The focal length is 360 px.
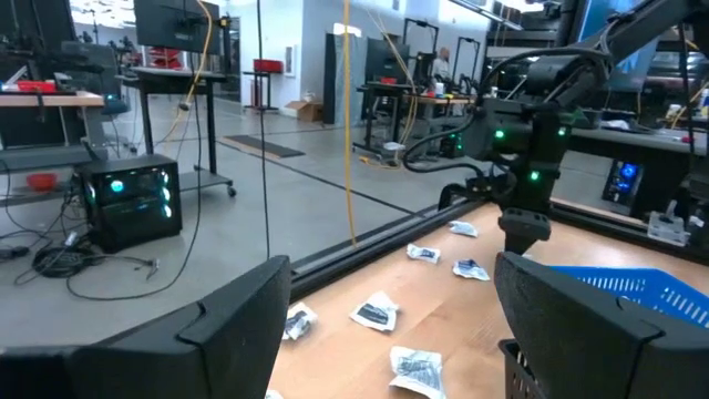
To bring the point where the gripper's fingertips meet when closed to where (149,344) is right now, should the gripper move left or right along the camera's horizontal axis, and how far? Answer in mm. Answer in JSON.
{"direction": "left", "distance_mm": 44}

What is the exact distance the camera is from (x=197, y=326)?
6.4 centimetres

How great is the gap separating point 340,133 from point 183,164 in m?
2.293

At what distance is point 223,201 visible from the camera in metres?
2.529

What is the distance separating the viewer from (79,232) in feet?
6.244

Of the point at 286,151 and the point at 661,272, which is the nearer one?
the point at 661,272

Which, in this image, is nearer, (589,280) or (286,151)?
(589,280)

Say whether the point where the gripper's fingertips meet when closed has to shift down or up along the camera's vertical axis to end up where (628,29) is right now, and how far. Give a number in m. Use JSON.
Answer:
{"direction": "up", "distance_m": 0.216}

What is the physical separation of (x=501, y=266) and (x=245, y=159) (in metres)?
3.655

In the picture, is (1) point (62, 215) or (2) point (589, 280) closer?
(2) point (589, 280)

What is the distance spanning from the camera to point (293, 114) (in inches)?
208.86

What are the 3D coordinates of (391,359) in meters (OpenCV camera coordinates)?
(0.030, 0.137, 0.313)

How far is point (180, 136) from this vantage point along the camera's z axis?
3.667 metres

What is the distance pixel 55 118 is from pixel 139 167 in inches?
25.12

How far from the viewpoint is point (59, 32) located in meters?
2.196

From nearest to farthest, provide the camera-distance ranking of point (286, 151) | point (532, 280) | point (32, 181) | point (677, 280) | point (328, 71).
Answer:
point (532, 280)
point (677, 280)
point (32, 181)
point (286, 151)
point (328, 71)

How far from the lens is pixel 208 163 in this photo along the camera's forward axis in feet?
9.382

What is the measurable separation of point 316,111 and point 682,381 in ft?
17.466

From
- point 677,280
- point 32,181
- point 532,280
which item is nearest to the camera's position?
point 532,280

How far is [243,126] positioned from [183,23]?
243.9 cm

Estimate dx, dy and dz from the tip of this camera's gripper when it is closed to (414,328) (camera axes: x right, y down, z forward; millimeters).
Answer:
(48, 109, 255)

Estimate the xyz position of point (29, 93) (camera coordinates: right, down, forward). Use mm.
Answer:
(-1319, -439, 1427)

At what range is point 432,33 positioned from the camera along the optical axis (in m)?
4.461

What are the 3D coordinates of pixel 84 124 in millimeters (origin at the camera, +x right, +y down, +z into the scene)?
(-1476, -424, 1920)

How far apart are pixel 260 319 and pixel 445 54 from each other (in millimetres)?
4735

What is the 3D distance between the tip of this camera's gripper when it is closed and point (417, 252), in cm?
41.9

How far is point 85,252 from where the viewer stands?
175.0 centimetres
